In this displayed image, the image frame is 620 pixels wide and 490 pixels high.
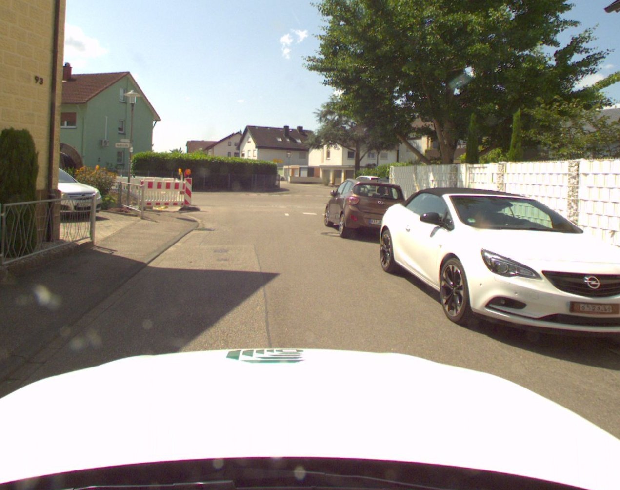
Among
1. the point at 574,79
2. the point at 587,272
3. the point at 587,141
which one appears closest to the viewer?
the point at 587,272

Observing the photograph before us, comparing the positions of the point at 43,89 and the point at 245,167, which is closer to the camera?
the point at 43,89

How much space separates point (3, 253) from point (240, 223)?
26.5 feet

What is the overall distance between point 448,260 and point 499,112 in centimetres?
950

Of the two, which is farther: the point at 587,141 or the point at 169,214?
the point at 169,214

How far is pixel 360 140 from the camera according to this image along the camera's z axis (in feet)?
186

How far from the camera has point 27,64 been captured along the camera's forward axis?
24.5 ft

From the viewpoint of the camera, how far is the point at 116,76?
3761cm

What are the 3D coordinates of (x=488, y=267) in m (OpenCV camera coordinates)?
(1.73, 0.19, 5.03)

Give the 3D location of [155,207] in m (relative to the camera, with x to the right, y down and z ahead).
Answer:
(-6.11, -1.44, 17.99)

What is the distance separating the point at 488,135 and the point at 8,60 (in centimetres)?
1357

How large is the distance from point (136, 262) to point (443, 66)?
10.2 metres

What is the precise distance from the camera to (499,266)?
200 inches

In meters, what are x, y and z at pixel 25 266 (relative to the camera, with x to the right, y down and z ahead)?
(-4.03, 0.31, 6.37)

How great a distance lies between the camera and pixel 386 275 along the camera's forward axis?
787 centimetres

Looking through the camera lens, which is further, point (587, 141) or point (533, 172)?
point (587, 141)

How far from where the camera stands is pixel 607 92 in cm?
1678

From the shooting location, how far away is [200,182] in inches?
1283

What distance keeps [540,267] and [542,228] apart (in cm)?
131

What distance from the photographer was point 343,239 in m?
11.7

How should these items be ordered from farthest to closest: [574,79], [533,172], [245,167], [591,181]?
1. [245,167]
2. [574,79]
3. [533,172]
4. [591,181]

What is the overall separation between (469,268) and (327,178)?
178 feet

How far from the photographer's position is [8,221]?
22.7 ft
